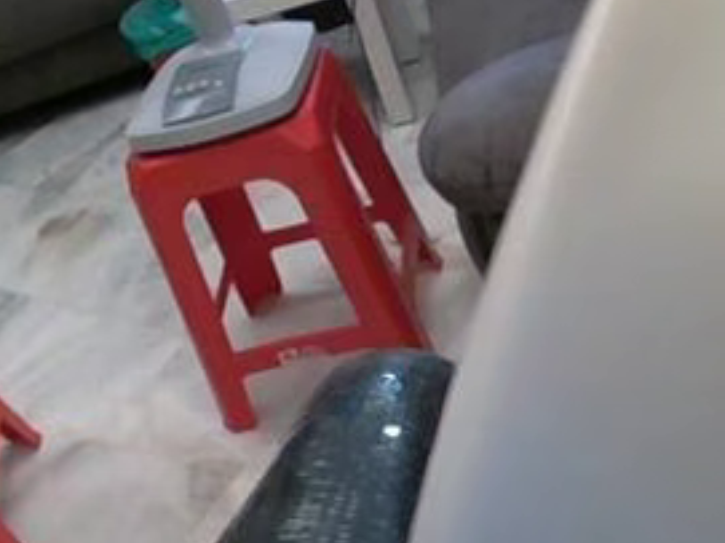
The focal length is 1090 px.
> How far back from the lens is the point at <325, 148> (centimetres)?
130 centimeters, roughly.
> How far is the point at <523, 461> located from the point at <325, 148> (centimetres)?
About 125 centimeters.
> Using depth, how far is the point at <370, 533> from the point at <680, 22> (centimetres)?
Best guess: 4 centimeters.
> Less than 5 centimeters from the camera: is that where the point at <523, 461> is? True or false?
false
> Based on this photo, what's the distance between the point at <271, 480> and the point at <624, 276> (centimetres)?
My estimate is 3 centimeters.
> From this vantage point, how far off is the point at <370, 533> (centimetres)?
The camera is 7 centimeters from the point at <370, 533>.
